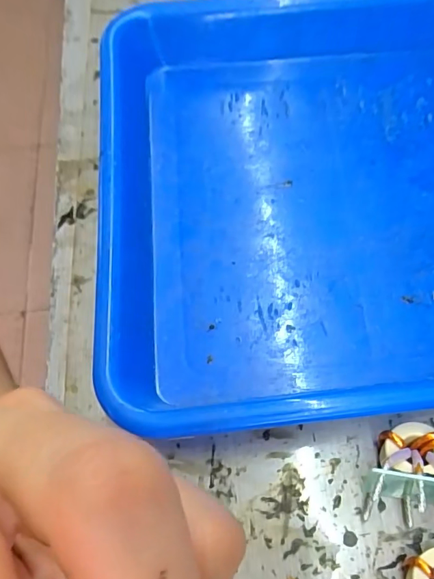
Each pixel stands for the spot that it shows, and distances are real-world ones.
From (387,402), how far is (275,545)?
7.7 cm

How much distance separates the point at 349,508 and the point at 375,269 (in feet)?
0.40

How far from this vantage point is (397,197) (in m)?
0.25

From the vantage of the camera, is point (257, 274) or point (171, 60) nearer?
point (257, 274)

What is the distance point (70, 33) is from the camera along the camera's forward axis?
0.36 m

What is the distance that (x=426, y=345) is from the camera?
20.6 centimetres

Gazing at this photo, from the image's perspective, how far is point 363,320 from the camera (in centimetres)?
21.8

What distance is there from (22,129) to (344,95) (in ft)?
5.09

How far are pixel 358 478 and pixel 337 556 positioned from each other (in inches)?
1.38

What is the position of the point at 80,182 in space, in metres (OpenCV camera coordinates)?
(-0.073, -0.055, 0.291)

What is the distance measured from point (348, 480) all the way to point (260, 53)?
25.6cm

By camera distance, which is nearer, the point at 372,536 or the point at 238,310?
the point at 372,536

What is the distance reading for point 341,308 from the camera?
0.731 feet

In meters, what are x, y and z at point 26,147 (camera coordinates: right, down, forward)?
(-0.546, -0.387, 1.585)

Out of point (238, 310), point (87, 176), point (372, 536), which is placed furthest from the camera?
point (87, 176)

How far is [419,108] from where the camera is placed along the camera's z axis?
11.15 inches

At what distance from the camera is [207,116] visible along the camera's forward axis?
0.989ft

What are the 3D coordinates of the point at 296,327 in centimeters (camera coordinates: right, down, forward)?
(3.9, 1.9, 22.1)

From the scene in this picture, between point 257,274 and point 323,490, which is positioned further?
point 257,274

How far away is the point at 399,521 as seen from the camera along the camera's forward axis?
0.557ft

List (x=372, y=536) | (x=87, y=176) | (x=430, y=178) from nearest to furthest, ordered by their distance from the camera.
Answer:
(x=372, y=536)
(x=430, y=178)
(x=87, y=176)

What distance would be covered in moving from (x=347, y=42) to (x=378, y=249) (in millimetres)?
140

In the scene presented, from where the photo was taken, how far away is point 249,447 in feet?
0.64
